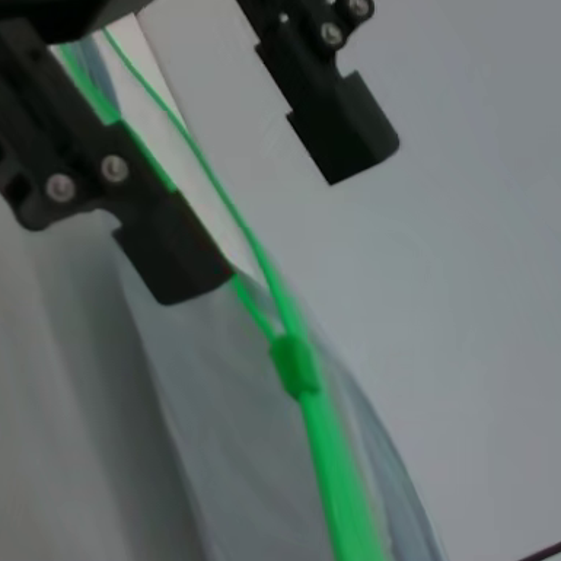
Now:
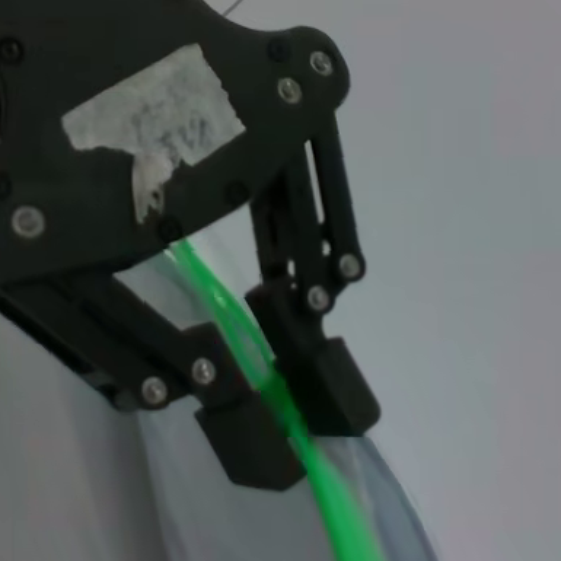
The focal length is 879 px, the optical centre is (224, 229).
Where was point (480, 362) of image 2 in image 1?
[465, 272]
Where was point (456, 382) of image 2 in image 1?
[442, 294]
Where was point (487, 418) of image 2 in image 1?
[473, 328]
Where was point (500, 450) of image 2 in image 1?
[487, 359]
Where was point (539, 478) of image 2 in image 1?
[526, 383]
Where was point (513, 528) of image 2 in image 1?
[501, 434]
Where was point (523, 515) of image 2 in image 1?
[511, 420]
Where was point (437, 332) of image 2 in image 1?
[422, 247]
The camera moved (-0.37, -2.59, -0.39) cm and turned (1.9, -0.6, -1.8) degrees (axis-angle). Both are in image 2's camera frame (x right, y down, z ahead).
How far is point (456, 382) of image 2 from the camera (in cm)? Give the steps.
In image 1: (442, 294)
Lens distortion: small
Corrected for the turn = (442, 294) rotated by (-1.9, 0.6, 1.8) degrees = (450, 331)
Disparity in y = 331 − 382 = -51 px
Pixels from centre = 331 − 229 = 102 px
Depth = (focal length × move down − pixels from centre × move ahead) / disparity = (879 × (-2.59) − 102 × (-0.39)) / (-51) = (-2276.61 − (-39.78)) / (-51) = -2236.83 / (-51) = 43.9 cm
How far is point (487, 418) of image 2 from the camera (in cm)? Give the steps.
In image 1: (473, 328)
Lens distortion: small
Corrected for the turn = (473, 328) rotated by (-1.9, 0.6, 1.8) degrees = (480, 366)
Disparity in y = 366 − 418 = -52 px
Pixels from centre = 366 − 229 = 137 px
Depth = (focal length × move down − pixels from centre × move ahead) / disparity = (879 × (-2.59) − 137 × (-0.39)) / (-52) = (-2276.61 − (-53.43)) / (-52) = -2223.18 / (-52) = 42.8 cm
